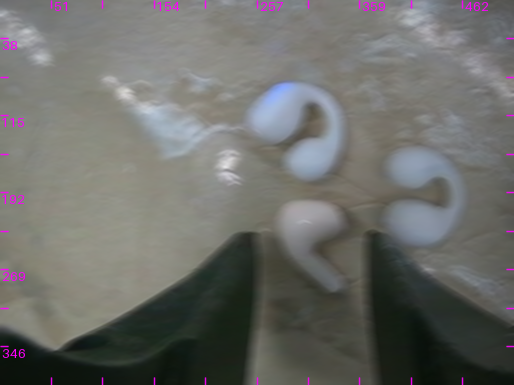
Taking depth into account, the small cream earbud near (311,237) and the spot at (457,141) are 2.0 in apart.
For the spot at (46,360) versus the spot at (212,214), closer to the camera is the spot at (46,360).
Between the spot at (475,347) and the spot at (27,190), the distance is 5.6 in.
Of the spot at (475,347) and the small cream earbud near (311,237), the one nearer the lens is the spot at (475,347).
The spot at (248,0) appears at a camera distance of 5.7 in.
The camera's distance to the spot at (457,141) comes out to 5.8 in.
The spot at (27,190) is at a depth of 6.6 in.
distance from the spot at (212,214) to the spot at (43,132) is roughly 2.1 in
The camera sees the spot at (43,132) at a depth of 6.4 in.
